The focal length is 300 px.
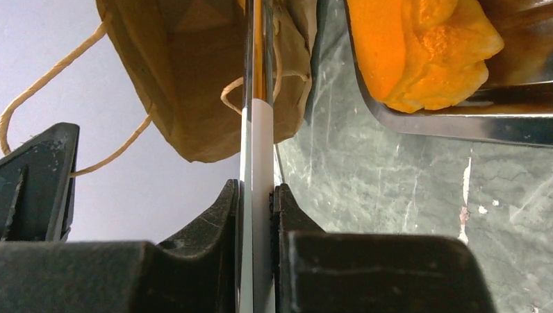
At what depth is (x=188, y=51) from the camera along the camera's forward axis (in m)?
0.287

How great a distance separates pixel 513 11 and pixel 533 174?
61mm

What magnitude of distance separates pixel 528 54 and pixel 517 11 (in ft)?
0.051

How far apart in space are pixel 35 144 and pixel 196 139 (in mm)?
116

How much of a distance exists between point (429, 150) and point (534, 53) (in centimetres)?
6.8

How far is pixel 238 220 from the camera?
3.98 inches

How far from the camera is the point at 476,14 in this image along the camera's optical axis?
0.346 feet

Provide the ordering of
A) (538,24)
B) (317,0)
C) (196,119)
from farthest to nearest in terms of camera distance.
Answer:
1. (196,119)
2. (317,0)
3. (538,24)

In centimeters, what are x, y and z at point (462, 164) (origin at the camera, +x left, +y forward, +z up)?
(-9.0, 14.6, -0.4)

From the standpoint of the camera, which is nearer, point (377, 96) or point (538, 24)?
point (538, 24)

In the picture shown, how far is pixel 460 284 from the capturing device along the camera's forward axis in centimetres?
3.1

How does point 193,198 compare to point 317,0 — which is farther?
point 193,198

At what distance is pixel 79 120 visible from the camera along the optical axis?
0.540 m

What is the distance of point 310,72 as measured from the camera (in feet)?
0.814

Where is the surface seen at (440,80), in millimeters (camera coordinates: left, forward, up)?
(-62, 113, 29)

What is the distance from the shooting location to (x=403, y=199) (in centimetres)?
19.5

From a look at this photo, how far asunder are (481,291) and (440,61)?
0.325 feet

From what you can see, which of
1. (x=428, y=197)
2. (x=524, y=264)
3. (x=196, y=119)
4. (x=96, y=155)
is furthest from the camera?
(x=96, y=155)

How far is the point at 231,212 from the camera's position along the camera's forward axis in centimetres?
10.2

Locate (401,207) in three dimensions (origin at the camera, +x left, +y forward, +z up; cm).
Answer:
(-8.2, 19.9, -3.3)

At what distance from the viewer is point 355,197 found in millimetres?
255

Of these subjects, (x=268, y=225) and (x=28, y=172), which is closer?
(x=268, y=225)
